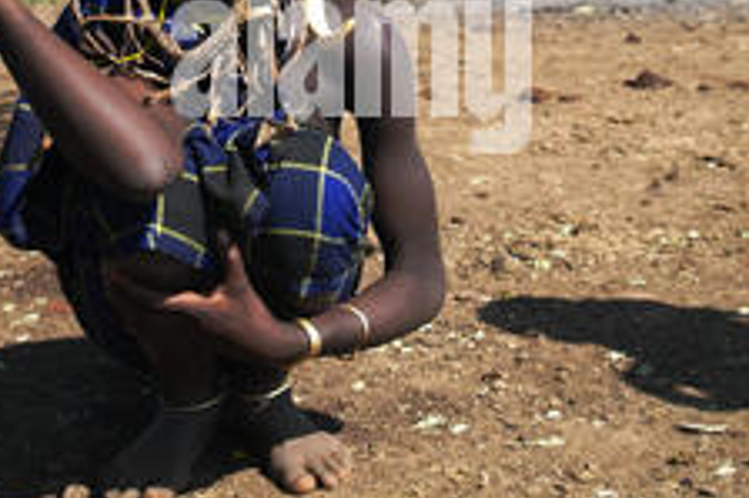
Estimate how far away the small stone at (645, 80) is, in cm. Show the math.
Endpoints: (623, 81), (673, 81)
Actual size: about 22.1 cm
Apparent size = 673 - 623 = 50 px
Focal length: about 1180 px
Distance = focal length * actual size / apparent size = 1180 * 22.1 / 50 = 521.6 cm
